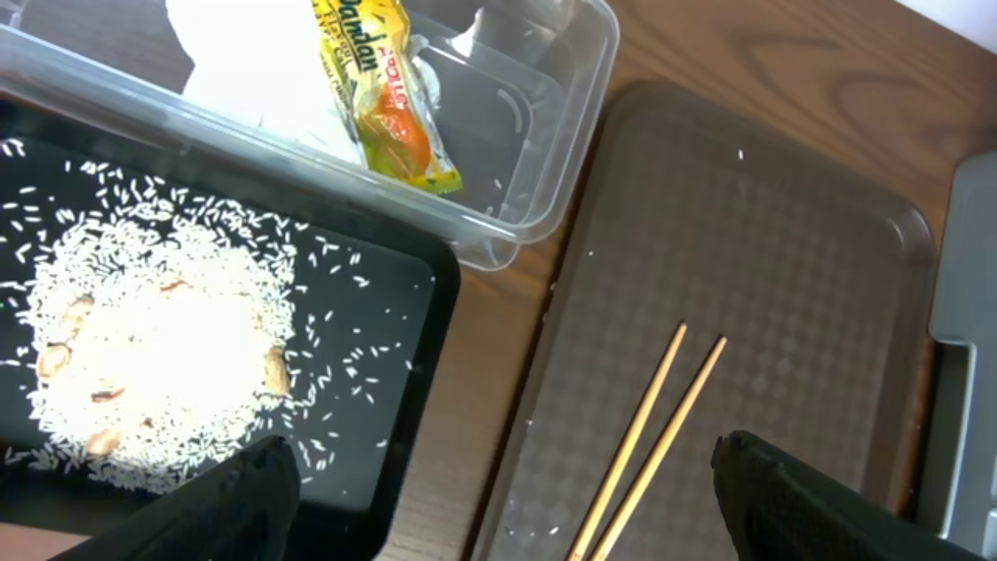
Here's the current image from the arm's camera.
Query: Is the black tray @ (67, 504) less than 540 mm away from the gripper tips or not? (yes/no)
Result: Yes.
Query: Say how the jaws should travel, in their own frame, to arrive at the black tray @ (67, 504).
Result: Left 227 mm / down 148 mm / forward 113 mm.
